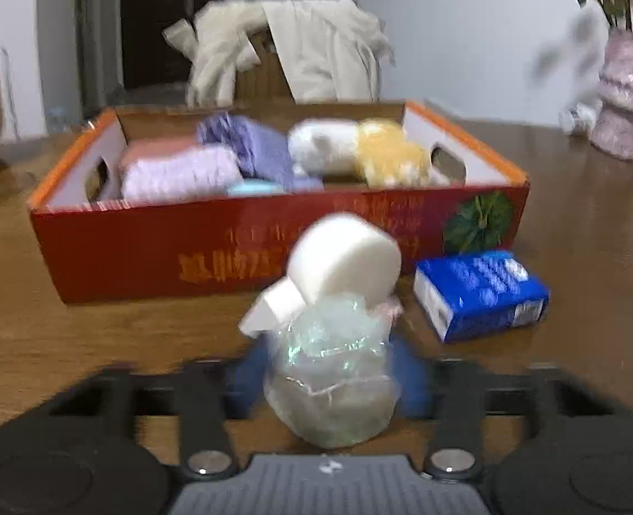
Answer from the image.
Which of these is closer to the viewer: the coat at (x=290, y=44) or the blue tissue pack at (x=482, y=293)?
=> the blue tissue pack
How far back from the lens is the red cardboard box at (x=223, y=245)? No need to be exact.
=> 240 millimeters
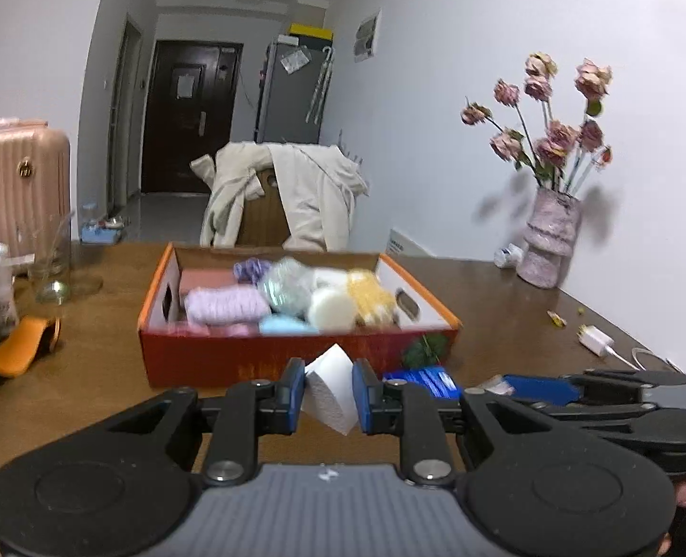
Which of these is closer to the viewer: pixel (x=216, y=46) or the white sponge at (x=331, y=388)?
=> the white sponge at (x=331, y=388)
How far back from the lens is pixel (x=267, y=361)? No need to be exact.
=> 318 millimeters
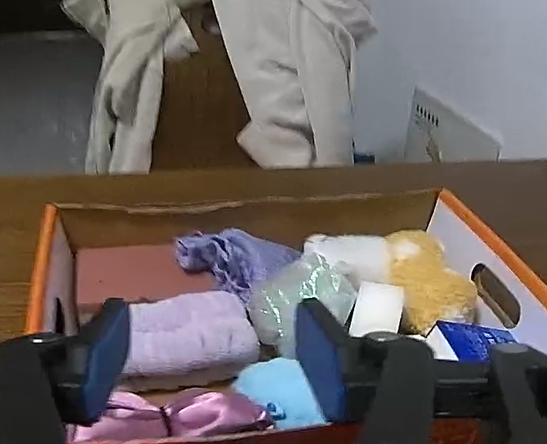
Which of these is closer to the viewer: the light blue cloth at (x=273, y=390) or the box at (x=518, y=272)?
=> the light blue cloth
How far back from the lens is pixel (x=527, y=28)? No need to be exact.
=> 1153 millimeters
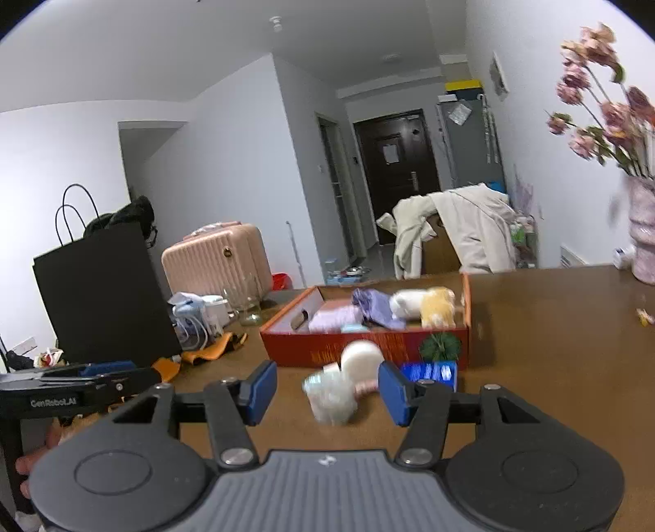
Which of these is closer to the viewer: pixel (x=501, y=144) or pixel (x=527, y=160)?
=> pixel (x=527, y=160)
How far back from the lens is pixel (x=529, y=137)? No need to be exact.
=> 1415 millimeters
